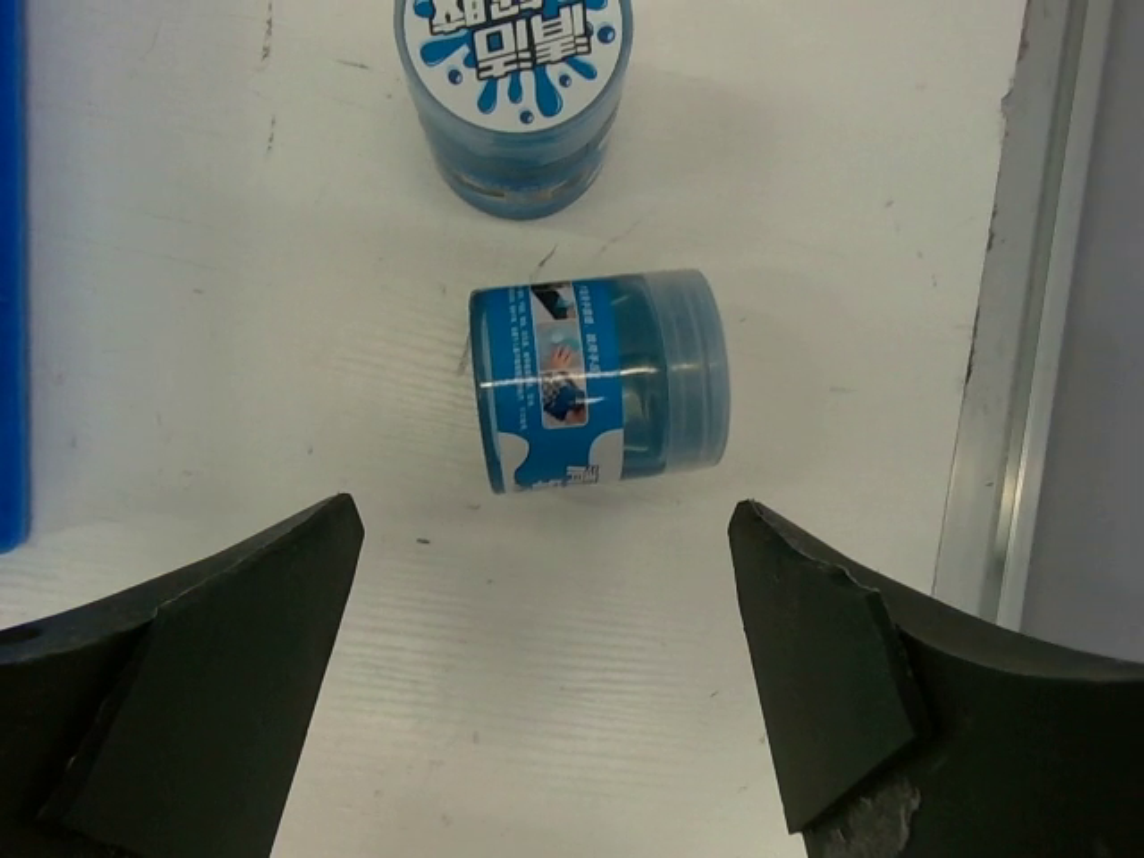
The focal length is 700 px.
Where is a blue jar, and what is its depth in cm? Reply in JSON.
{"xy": [601, 379], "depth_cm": 19.1}
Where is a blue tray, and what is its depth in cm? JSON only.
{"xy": [13, 227], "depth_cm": 23.9}
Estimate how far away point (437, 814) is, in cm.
25.1
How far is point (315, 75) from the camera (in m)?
0.25
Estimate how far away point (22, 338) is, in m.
0.24
